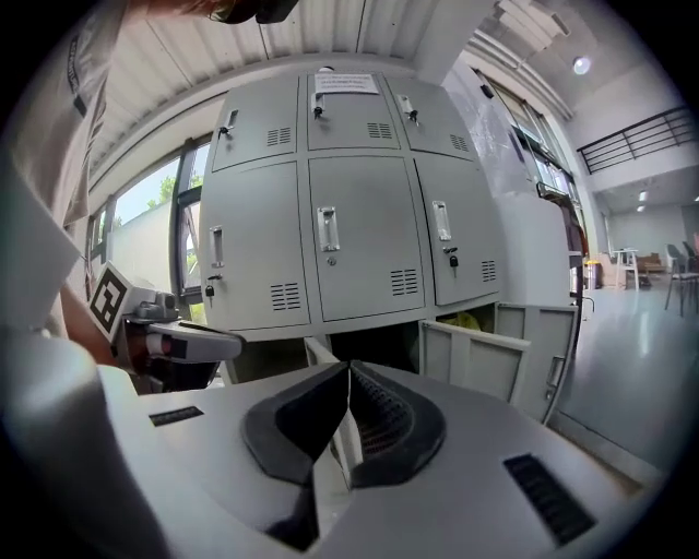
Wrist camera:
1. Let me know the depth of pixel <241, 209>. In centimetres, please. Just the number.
35.4
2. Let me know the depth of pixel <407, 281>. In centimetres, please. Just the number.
39.7
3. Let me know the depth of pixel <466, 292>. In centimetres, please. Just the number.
40.5
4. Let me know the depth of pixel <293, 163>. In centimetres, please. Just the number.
36.4
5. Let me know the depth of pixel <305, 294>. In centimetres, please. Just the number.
37.4
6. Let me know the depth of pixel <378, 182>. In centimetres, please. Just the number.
38.7
